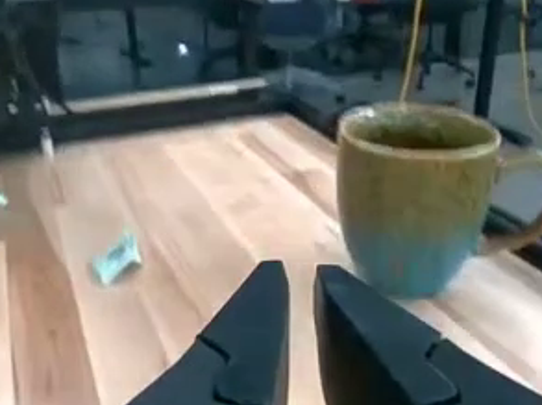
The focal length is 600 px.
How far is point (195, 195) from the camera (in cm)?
57.2
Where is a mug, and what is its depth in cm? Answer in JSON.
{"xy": [422, 163], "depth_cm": 35.0}
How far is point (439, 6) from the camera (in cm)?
320.7
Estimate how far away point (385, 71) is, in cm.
388.0
